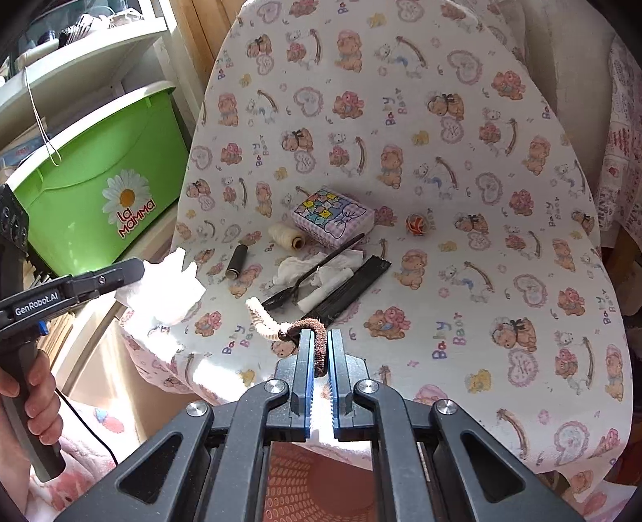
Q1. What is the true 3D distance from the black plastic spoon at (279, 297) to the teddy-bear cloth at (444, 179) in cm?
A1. 21.2

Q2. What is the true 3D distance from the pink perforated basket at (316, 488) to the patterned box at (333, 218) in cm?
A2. 54.5

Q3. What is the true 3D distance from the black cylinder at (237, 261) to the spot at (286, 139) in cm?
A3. 15.6

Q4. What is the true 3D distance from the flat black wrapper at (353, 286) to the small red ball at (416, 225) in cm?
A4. 9.5

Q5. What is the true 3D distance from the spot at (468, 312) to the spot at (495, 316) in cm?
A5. 2.3

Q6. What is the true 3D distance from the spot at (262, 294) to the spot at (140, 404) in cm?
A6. 42.0

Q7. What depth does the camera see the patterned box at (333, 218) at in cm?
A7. 25.2

